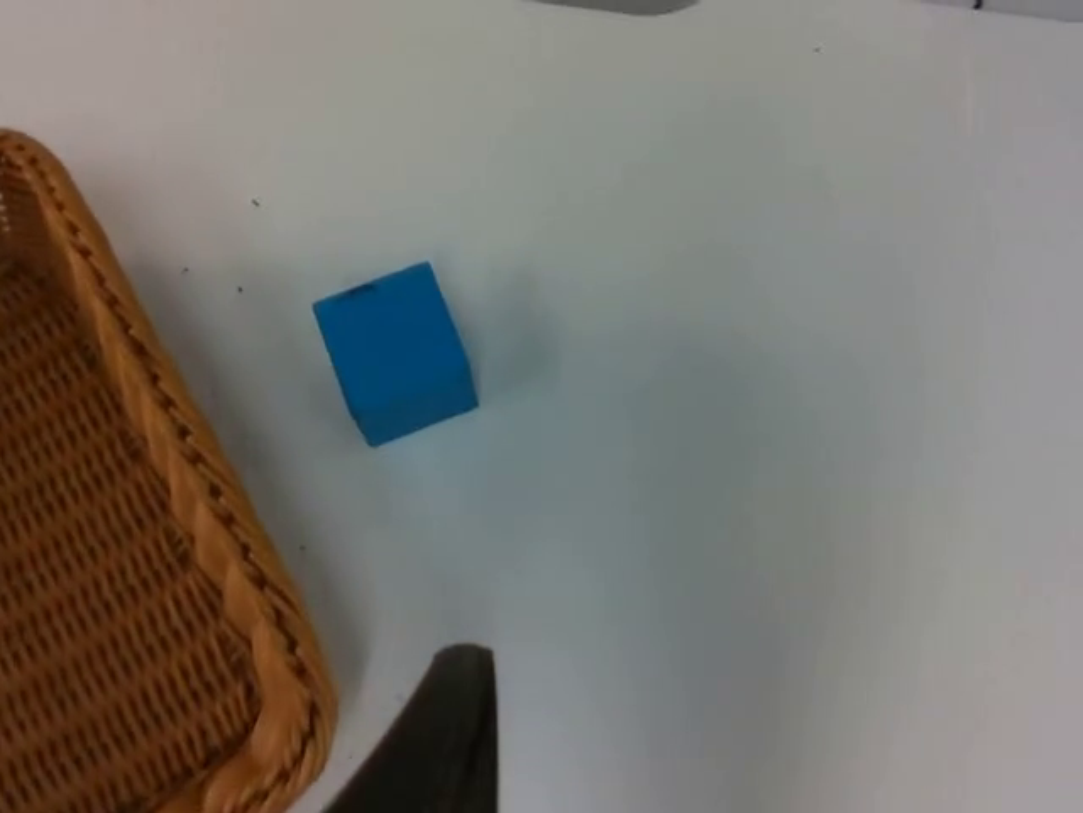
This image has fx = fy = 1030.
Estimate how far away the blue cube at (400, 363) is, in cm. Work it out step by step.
Real size: about 6.5 cm
Endpoints: (370, 281), (424, 427)
Apparent size = sqrt((424 - 370)^2 + (427 - 281)^2) = 156 px
Distance = focal length * real size / apparent size = 1030 * 6.5 / 156 = 42.9 cm
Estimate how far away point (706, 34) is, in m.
0.51
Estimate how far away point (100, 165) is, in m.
0.49
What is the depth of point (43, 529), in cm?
42.2
